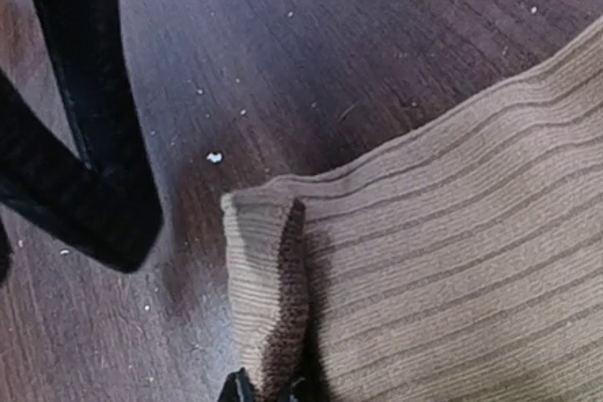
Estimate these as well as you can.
Would panning the wrist camera slightly left bring the tan-brown ribbed sock at (493, 262) nearer the image centre?
A: yes B: no

B

Splitting the photo into two halves along a vertical line through the gripper, is the tan-brown ribbed sock at (493, 262) missing from the right or left part?
A: right B: left

B

